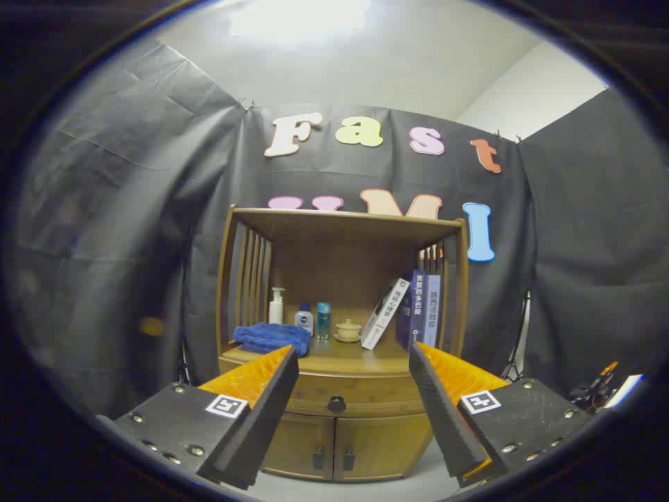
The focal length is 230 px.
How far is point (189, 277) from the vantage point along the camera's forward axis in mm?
818

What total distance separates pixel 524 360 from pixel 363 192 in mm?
1324

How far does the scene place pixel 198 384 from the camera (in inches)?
28.17

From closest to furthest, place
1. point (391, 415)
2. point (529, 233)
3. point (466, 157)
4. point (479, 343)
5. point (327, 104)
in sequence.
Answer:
point (391, 415) < point (479, 343) < point (529, 233) < point (466, 157) < point (327, 104)

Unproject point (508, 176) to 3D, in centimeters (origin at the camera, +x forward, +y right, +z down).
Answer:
(101.5, 103.2, -53.8)

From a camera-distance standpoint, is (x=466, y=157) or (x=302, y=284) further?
(x=466, y=157)

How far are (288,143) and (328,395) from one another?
1255 mm

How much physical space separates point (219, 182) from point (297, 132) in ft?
1.768

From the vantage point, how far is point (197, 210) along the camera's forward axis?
2.871ft

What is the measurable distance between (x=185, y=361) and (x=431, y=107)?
9.316 feet

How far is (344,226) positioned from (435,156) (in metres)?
0.864

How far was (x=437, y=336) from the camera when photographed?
21.02 inches

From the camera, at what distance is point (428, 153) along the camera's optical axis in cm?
106.2

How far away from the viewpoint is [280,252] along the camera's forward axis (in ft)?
2.815

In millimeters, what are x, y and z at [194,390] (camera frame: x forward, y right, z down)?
(66, -64, 68)

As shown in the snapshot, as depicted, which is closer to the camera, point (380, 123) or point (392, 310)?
point (392, 310)

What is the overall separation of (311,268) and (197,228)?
0.550 m

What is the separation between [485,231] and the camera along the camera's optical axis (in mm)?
900

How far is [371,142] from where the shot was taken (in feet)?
3.581

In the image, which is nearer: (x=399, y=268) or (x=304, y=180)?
(x=399, y=268)

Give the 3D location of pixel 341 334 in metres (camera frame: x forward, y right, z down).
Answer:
(0.676, 0.019, 0.300)

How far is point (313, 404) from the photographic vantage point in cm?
38.5

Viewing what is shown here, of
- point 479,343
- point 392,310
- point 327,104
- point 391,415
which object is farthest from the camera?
point 327,104
